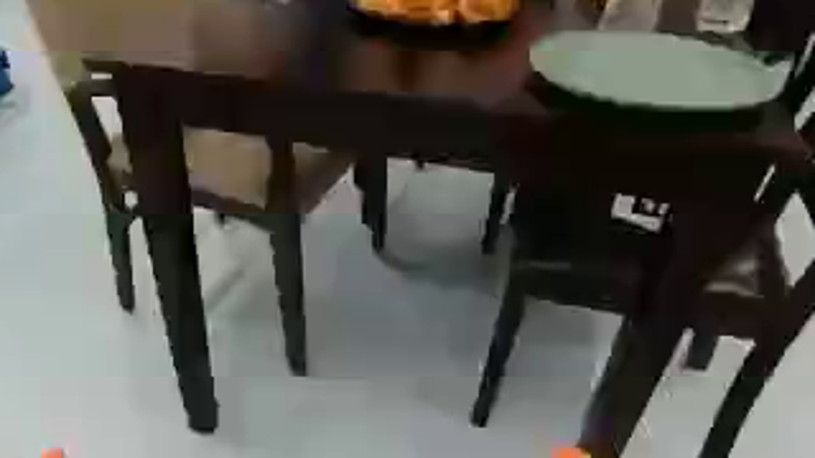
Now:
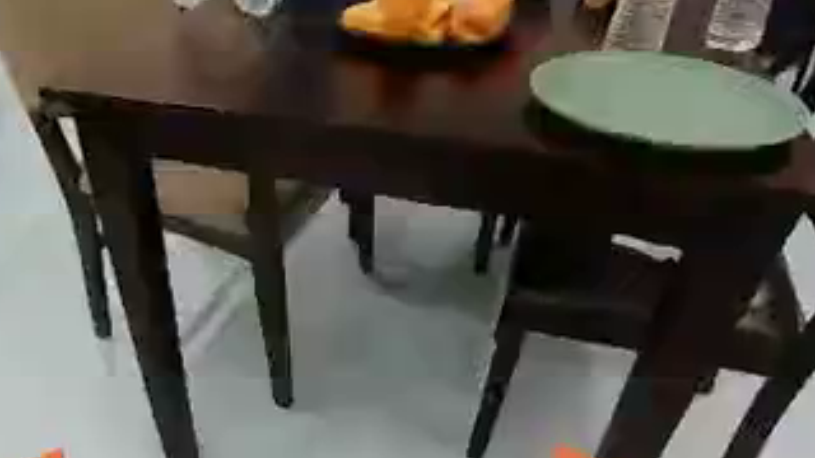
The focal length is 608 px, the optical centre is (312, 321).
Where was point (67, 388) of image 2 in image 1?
[93, 355]
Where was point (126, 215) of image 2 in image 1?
[157, 179]
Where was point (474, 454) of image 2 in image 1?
[479, 418]
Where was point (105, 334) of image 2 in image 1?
[129, 307]
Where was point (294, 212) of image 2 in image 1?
[311, 185]
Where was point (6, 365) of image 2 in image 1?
[35, 334]
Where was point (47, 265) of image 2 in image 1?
[72, 244]
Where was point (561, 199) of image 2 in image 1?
[554, 160]
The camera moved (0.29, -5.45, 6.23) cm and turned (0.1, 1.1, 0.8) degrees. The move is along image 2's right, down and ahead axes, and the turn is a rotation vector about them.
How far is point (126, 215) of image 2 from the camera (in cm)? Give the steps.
In image 1: (157, 179)
Lens distortion: small
Corrected for the turn = (157, 179) rotated by (-0.1, -1.1, -0.8) degrees = (143, 182)
Disparity in y = 182 - 215 = -33 px
Pixels from centre = 182 - 321 = -139 px
Depth = (focal length · move down - pixels from centre · move ahead) / disparity = (608 · (-5.45) - (-139) · 6.23) / (-33) = (-3313.6 - (-865.97)) / (-33) = -2447.63 / (-33) = 74.2 cm
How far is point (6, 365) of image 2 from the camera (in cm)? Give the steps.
In image 1: (35, 334)
Lens distortion: small
Corrected for the turn = (35, 334) rotated by (-0.1, -1.1, -0.8) degrees = (21, 339)
Disparity in y = 339 - 365 = -26 px
Pixels from centre = 339 - 321 = 18 px
Depth = (focal length · move down - pixels from centre · move ahead) / disparity = (608 · (-5.45) - 18 · 6.23) / (-26) = (-3313.6 - 112.14) / (-26) = -3425.74 / (-26) = 131.8 cm
